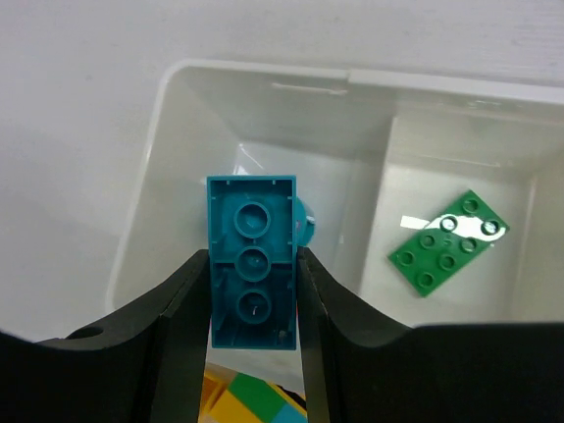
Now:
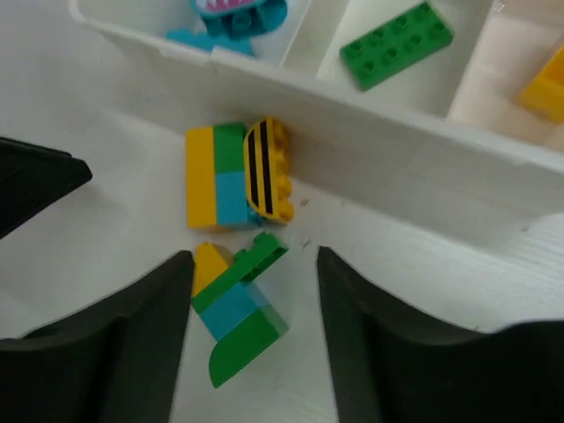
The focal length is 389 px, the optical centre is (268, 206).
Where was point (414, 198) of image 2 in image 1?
hidden
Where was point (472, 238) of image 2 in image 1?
out of view
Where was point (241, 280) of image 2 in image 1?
out of view
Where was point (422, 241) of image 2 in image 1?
out of view
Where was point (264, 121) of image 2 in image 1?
hidden
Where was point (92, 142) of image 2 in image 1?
hidden
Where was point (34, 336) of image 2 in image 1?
on the gripper
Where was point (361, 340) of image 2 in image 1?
on the gripper
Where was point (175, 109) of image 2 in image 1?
hidden
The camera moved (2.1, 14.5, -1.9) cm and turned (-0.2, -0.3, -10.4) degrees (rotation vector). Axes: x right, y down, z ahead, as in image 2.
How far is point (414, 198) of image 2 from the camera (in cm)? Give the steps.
In image 1: hidden, so can't triangulate
Estimated depth ≈ 24.1 cm
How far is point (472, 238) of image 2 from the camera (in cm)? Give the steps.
In image 1: out of view, so can't triangulate
Estimated depth ≈ 23.0 cm
